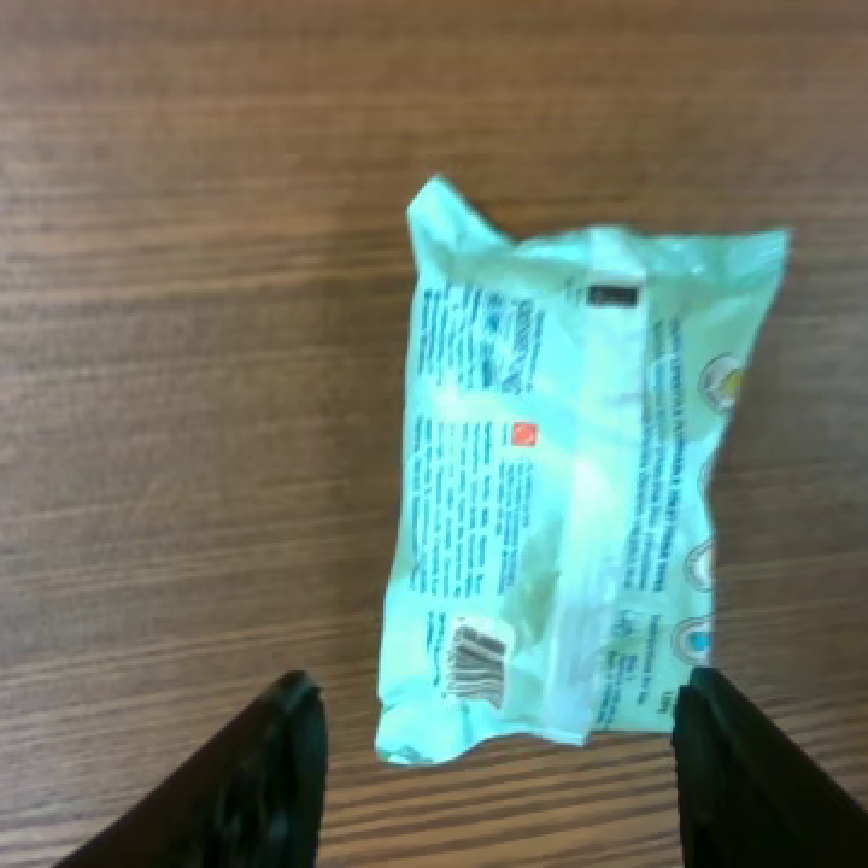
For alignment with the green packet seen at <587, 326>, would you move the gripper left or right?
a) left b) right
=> b
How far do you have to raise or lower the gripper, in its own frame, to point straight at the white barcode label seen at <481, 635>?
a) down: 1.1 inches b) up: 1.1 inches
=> a
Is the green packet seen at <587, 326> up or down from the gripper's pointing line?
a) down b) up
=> b
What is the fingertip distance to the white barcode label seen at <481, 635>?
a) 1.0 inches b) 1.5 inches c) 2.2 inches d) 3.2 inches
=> c
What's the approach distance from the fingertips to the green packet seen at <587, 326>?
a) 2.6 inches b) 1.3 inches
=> a
